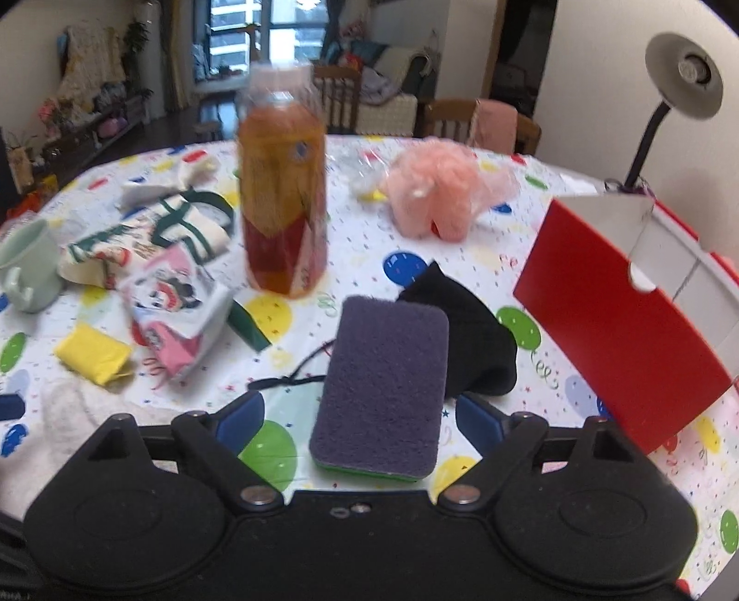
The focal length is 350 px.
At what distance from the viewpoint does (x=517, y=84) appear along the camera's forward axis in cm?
291.0

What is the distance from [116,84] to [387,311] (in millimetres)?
4337

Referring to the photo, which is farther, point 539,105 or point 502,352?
point 539,105

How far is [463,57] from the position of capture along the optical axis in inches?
60.95

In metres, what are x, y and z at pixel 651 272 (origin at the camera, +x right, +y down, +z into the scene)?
(0.409, -0.059, 0.359)

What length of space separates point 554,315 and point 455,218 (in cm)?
14.2

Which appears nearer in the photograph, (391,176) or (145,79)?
(391,176)

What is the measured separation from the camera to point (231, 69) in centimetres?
309.7

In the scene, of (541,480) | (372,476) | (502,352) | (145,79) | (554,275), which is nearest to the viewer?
(541,480)

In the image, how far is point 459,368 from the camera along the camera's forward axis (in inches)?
8.79

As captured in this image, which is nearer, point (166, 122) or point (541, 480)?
point (541, 480)

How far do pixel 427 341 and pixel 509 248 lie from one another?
9.01 inches

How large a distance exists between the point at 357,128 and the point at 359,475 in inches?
73.27

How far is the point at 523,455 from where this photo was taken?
7.4cm

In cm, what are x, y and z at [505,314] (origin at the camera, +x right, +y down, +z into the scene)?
(12.8, 0.0, 29.4)

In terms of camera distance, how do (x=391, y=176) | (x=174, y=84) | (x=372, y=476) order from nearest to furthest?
(x=372, y=476), (x=391, y=176), (x=174, y=84)

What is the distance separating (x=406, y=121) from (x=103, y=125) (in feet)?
9.769

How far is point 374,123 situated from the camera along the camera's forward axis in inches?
66.41

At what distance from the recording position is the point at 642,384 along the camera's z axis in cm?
18.9

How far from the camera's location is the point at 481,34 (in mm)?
1429

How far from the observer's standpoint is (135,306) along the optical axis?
0.697ft

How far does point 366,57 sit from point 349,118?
143.3 cm

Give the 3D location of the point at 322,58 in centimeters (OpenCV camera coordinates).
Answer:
(-52.0, -322.5, 346.4)
